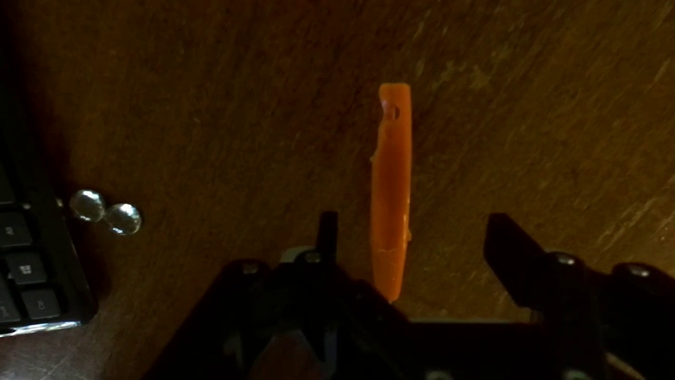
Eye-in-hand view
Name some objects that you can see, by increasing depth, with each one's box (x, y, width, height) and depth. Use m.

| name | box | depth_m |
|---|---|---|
| orange plastic strip | [371, 83, 41, 218] | 0.179 |
| clear glass gem | [69, 189, 36, 33] | 0.213 |
| black keyboard | [0, 75, 98, 261] | 0.218 |
| clear glass gem | [104, 203, 38, 32] | 0.219 |

